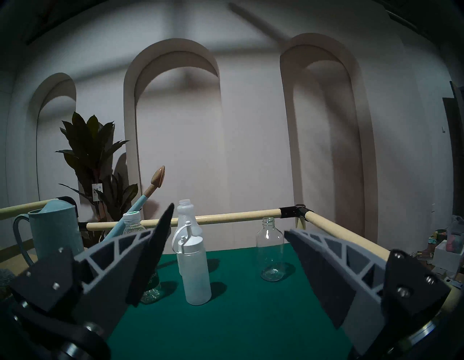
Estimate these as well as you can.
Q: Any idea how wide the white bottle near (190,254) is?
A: Close to 5.3 cm.
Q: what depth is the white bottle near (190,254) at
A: Roughly 31.0 cm from the viewpoint.
